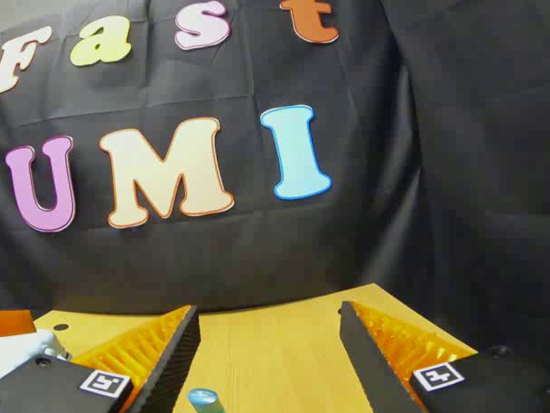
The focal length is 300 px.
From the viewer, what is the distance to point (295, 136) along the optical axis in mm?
859

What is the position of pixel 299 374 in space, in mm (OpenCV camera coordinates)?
(51, 388, 497)

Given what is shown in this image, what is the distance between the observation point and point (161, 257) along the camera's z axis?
2.601 feet

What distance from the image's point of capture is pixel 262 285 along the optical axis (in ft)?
2.767

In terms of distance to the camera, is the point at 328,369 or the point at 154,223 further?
the point at 154,223

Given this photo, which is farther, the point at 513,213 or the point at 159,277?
the point at 159,277

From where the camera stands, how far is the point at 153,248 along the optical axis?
78.8 centimetres

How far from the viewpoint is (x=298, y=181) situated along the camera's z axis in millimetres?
850

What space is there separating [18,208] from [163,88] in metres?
0.699

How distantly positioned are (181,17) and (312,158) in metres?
0.807

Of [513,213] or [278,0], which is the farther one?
[278,0]

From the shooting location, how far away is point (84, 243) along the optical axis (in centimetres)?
75.0

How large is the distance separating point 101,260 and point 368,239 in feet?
2.757

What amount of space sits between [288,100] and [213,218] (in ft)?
1.574

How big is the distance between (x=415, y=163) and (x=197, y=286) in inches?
33.61

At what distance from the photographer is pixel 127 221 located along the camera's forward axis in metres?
0.769

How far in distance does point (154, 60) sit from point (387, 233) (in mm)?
1040

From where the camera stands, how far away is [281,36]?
89.9cm

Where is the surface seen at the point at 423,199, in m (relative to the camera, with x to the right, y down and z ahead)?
(0.513, -0.019, 0.916)

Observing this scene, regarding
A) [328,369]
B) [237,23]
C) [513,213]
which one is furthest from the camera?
[237,23]

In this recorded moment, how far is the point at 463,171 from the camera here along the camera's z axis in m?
0.754

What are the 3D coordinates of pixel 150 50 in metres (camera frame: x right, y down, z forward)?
(-0.444, -0.621, 0.822)

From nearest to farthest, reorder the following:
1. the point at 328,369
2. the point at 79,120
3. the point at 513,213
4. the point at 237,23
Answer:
the point at 328,369
the point at 513,213
the point at 79,120
the point at 237,23
